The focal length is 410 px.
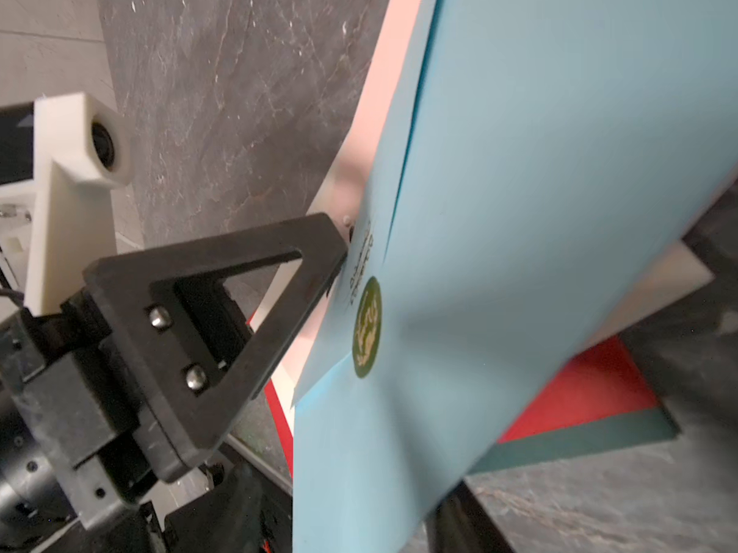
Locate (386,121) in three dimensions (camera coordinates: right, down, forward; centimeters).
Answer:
(0.6, -5.4, 15.0)

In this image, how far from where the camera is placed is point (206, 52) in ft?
0.845

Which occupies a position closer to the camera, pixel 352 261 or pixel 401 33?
pixel 401 33

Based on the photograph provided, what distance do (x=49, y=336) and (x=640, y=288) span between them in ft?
0.528

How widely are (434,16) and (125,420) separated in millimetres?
144

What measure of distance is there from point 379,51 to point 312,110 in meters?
0.050

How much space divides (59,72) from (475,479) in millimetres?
642

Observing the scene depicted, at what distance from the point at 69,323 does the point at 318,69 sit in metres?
0.133

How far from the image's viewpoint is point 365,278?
0.146 metres

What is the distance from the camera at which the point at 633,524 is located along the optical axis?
0.390 feet

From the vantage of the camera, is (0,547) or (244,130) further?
(244,130)

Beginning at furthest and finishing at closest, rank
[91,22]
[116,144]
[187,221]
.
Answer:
[91,22]
[187,221]
[116,144]

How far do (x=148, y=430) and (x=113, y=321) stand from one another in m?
0.030

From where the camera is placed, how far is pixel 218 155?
0.902 ft

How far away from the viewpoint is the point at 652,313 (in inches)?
4.07

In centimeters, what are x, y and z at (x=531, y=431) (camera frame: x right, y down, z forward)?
(5.1, 4.5, 13.5)

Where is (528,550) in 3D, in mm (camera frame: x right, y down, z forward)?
(54, 86, 147)

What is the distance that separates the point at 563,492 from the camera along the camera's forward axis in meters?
0.132

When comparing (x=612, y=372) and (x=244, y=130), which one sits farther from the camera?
(x=244, y=130)

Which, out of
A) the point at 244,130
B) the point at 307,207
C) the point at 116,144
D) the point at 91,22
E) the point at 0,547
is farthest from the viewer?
the point at 91,22

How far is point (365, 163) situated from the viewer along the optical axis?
0.534ft

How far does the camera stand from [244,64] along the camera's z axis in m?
0.224

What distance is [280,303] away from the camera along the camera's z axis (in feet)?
0.445
